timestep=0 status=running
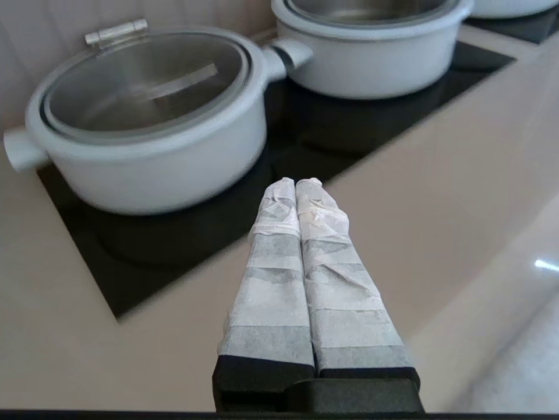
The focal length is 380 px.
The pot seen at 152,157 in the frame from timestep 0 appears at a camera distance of 0.43 m.
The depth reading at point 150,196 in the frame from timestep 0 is 0.48 m.
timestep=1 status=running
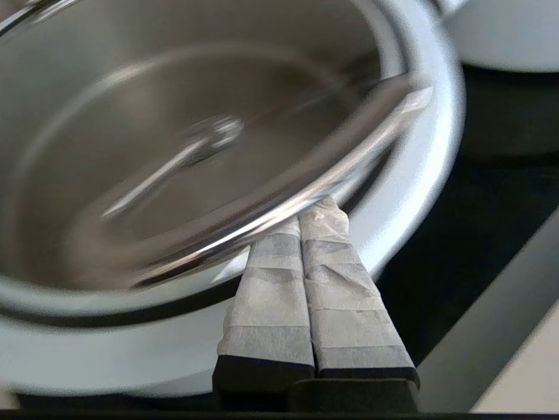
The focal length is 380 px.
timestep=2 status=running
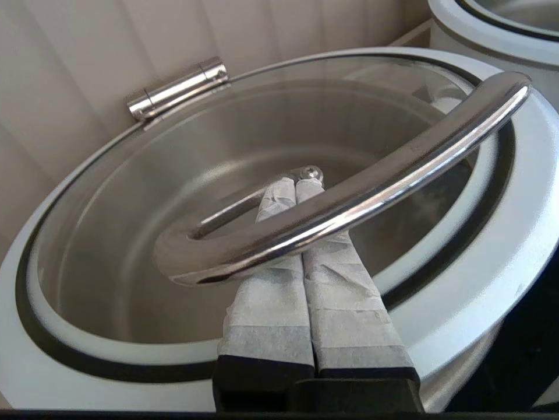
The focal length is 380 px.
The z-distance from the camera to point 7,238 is 0.39 m.
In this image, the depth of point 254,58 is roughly 0.47 m.
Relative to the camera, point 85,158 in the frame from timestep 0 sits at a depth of 0.42 m.
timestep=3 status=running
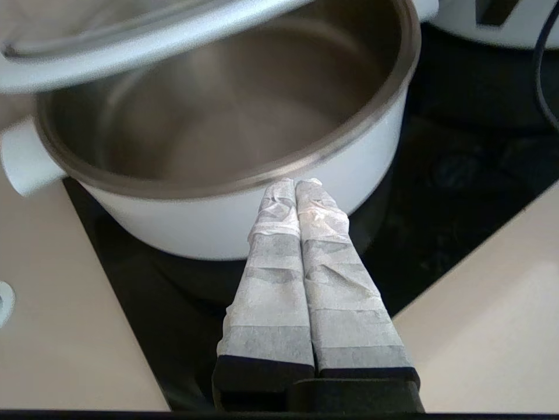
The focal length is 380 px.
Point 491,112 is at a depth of 0.40 m.
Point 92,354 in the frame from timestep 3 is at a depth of 0.30 m.
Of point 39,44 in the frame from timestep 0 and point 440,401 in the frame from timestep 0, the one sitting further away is point 39,44 in the frame from timestep 0.
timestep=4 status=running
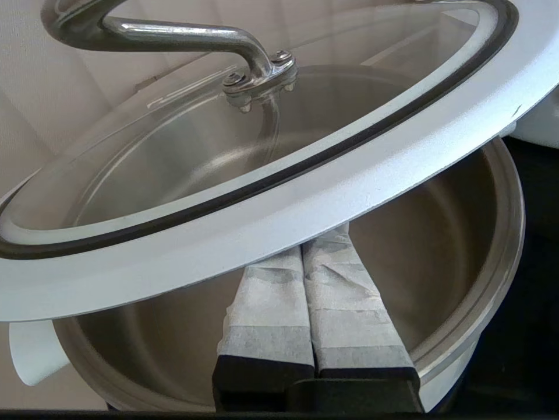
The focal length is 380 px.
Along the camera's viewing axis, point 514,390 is 0.26 m out.
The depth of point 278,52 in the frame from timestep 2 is 0.48 m.
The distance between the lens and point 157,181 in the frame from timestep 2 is 0.37 m.
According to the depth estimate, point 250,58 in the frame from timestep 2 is 0.46 m from the camera.
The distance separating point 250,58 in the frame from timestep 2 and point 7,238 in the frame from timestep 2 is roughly 0.34 m.
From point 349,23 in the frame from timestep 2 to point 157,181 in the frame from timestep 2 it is 0.34 m.
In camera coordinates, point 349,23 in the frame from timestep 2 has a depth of 0.52 m.
